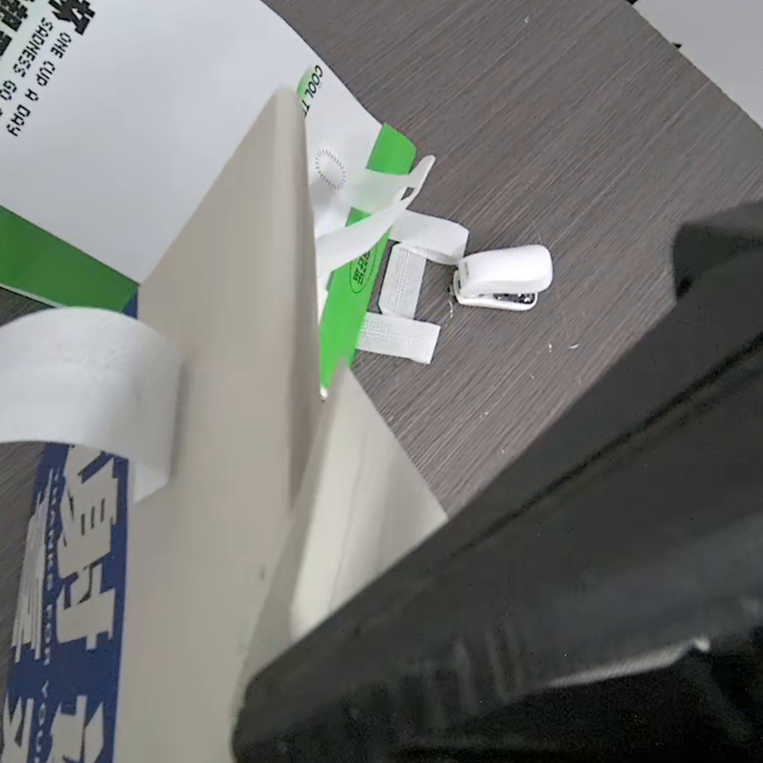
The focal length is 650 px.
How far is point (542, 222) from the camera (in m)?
0.468
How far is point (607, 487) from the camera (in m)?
0.060
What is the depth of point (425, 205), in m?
0.454
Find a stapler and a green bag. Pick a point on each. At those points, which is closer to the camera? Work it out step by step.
Stapler: at (504, 278), depth ≈ 41.1 cm
Green bag: at (71, 108), depth ≈ 32.3 cm
Compare the depths: 32.3 < 41.1
Closer: green bag
